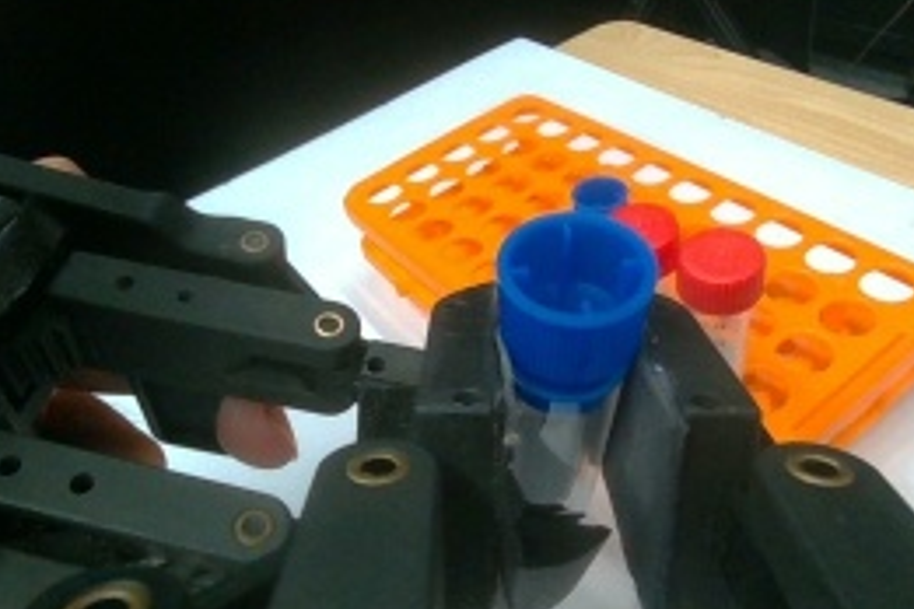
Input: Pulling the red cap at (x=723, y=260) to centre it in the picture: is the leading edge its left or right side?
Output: Left
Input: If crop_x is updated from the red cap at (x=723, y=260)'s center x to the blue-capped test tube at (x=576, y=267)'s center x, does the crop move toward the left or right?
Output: Left
